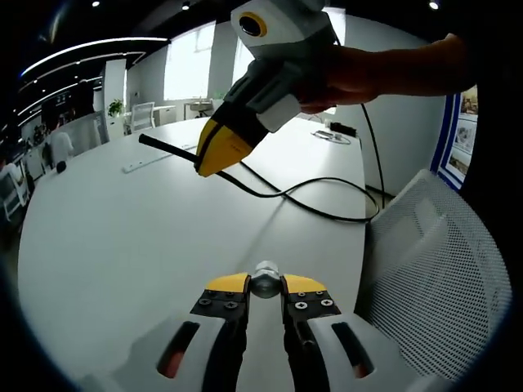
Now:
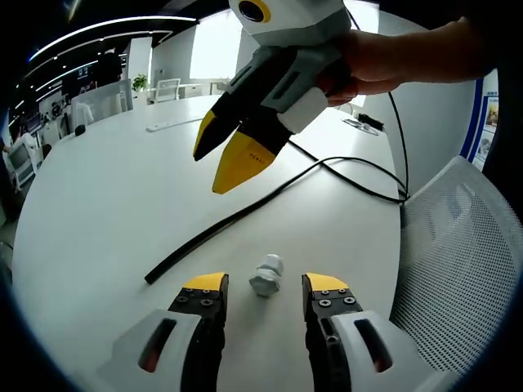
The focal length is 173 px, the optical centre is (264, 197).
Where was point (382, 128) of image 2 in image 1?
[354, 134]
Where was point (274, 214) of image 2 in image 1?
[240, 255]
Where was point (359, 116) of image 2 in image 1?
[331, 125]
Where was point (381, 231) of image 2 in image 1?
[344, 255]
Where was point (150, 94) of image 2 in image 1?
[126, 119]
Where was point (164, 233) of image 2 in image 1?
[151, 281]
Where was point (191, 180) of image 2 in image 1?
[167, 228]
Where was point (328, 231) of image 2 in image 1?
[290, 265]
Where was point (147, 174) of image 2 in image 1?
[128, 223]
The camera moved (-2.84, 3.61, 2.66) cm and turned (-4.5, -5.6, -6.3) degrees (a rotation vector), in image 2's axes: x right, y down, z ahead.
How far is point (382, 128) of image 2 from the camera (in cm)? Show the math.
In image 1: (354, 134)
Lens distortion: too large to triangulate
Depth ~ 126.7 cm
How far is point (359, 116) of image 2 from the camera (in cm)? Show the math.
In image 1: (331, 125)
Lens distortion: too large to triangulate
Depth ~ 128.9 cm
